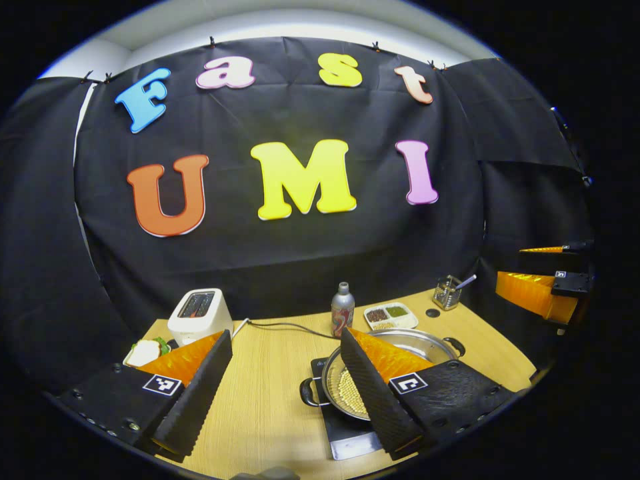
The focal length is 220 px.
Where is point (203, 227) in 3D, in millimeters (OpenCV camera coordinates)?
(-395, -52, 646)

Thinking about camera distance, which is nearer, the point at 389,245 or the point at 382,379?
the point at 382,379

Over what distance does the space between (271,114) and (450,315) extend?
3.126 feet

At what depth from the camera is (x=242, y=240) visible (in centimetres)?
69.0

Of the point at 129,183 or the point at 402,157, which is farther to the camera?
the point at 402,157

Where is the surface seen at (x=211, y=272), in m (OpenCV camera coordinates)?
(-0.388, 0.133, 0.685)

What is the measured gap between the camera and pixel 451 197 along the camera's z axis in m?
0.853

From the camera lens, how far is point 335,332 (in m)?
0.501

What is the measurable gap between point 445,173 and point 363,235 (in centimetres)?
55.4

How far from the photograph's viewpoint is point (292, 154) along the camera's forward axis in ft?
2.209

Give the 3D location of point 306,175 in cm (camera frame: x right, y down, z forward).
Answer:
(-4.2, -25.0, 70.0)

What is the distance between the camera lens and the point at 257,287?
732mm

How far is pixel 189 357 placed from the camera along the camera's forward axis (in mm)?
86

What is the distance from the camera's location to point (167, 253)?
62.6cm

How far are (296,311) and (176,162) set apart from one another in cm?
77.5

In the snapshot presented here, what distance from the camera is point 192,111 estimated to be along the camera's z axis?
21.42 inches

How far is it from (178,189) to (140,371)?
29.07 inches

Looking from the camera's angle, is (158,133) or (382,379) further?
(158,133)

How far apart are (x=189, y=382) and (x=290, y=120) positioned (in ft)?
2.638

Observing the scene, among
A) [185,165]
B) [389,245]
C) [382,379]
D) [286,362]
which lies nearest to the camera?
[382,379]

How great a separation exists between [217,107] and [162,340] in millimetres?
894

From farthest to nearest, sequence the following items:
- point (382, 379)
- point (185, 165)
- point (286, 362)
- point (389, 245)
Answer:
1. point (389, 245)
2. point (185, 165)
3. point (286, 362)
4. point (382, 379)

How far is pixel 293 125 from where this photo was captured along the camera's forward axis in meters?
0.650
